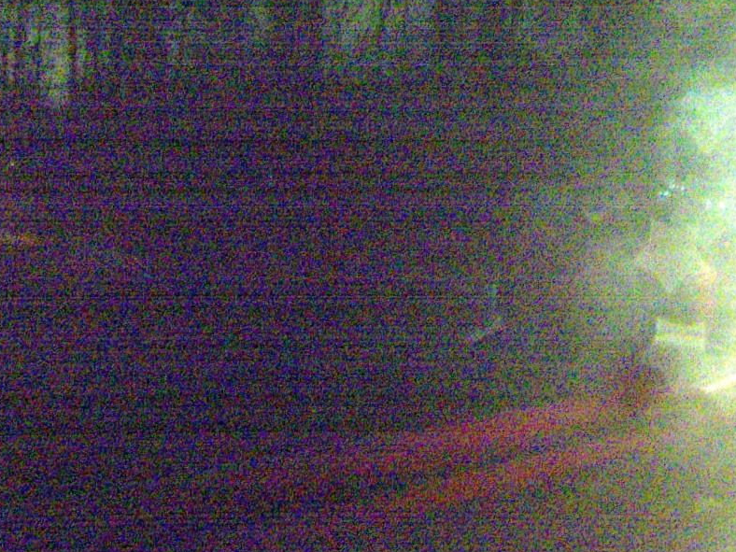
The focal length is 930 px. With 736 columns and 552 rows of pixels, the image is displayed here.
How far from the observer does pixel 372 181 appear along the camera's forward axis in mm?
8353

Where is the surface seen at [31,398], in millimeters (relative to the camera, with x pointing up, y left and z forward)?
(-1804, 5183, 14407)

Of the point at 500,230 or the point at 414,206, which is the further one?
the point at 500,230

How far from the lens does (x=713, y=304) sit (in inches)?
467

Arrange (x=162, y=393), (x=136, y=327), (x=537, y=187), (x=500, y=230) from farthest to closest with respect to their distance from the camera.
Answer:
(x=136, y=327) > (x=162, y=393) > (x=537, y=187) > (x=500, y=230)

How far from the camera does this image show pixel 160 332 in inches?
753

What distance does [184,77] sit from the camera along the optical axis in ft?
83.2

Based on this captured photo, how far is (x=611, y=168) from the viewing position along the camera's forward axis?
10667mm

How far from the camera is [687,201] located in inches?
478

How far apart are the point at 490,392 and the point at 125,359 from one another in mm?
7339

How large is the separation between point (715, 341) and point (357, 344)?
19.6ft

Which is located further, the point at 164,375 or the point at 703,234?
the point at 164,375

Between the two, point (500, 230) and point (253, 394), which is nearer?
point (500, 230)

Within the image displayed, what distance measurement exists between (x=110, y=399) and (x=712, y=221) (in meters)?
10.3

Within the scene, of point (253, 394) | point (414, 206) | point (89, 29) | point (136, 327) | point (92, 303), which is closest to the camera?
point (414, 206)

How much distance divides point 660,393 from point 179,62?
848 inches

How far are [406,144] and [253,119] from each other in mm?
17375

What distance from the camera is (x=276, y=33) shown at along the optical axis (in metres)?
26.1

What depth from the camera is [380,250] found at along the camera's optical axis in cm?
852

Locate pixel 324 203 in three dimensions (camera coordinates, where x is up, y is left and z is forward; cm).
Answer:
(70, 43, 920)

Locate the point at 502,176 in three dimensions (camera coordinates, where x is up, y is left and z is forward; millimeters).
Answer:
(1113, -1558, 10669)

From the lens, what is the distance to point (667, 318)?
420 inches

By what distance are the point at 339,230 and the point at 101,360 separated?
38.0ft
